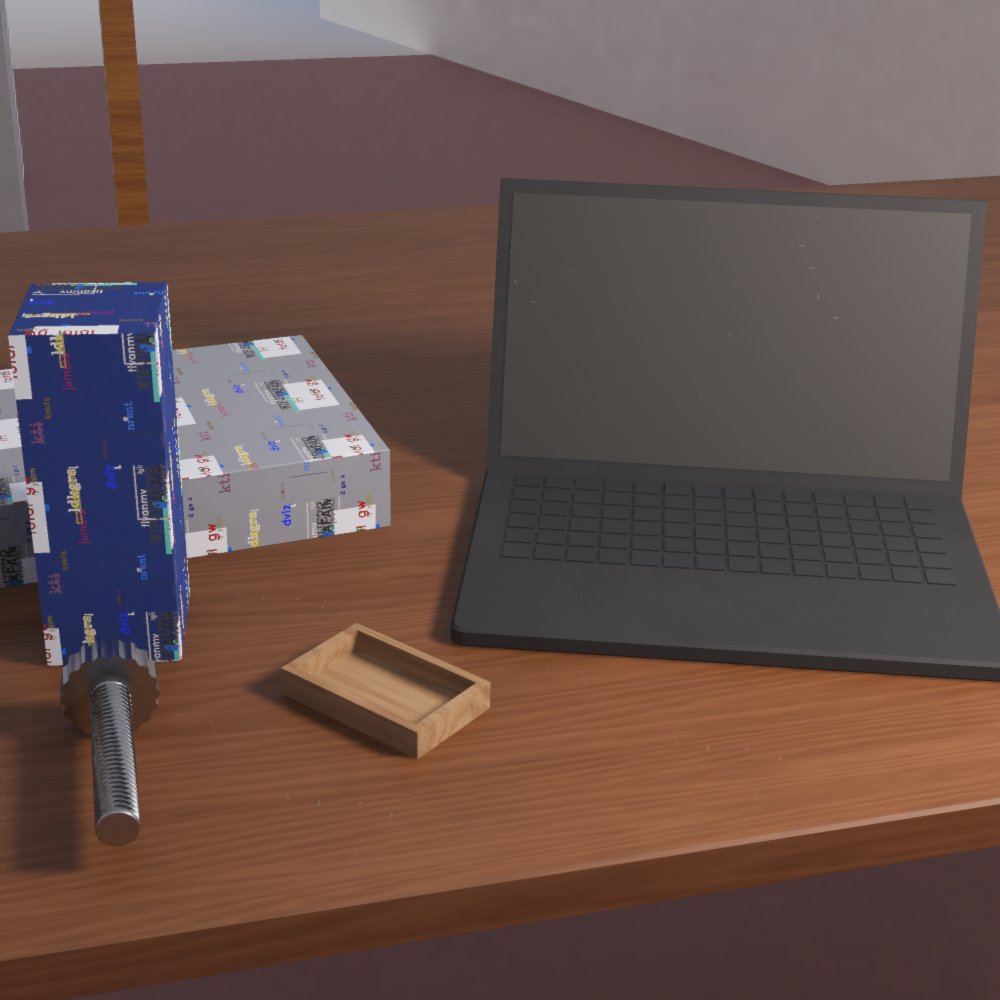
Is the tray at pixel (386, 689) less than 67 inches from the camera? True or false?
true
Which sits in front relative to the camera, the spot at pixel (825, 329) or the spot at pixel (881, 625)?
the spot at pixel (881, 625)
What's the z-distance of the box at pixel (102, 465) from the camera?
approximately 32.9 inches
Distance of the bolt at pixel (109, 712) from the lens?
approximately 31.1 inches
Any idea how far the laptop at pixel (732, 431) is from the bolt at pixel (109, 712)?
approximately 18.1 inches
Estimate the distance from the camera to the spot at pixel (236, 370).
approximately 44.0 inches
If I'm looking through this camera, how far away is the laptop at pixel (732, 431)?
approximately 42.1 inches
